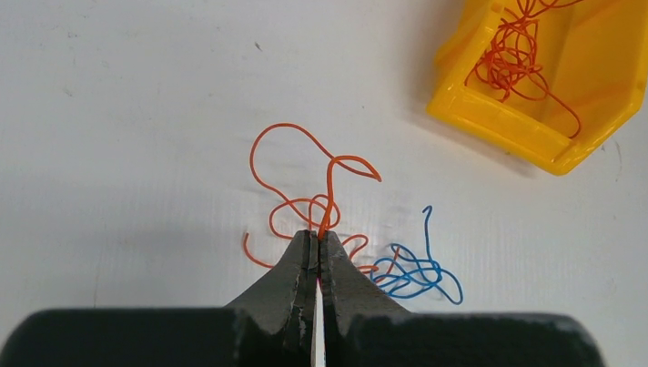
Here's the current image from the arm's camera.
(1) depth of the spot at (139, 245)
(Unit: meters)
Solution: I'd estimate 0.258 meters.
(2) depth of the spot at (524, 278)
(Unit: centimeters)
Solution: Approximately 30.6 centimeters.
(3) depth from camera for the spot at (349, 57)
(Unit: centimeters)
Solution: About 30.4 centimeters.
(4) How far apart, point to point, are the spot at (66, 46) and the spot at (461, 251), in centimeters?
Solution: Approximately 32.0 centimeters.
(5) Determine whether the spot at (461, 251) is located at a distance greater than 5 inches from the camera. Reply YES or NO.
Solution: YES
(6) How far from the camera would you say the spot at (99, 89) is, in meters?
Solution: The depth is 0.267 meters.
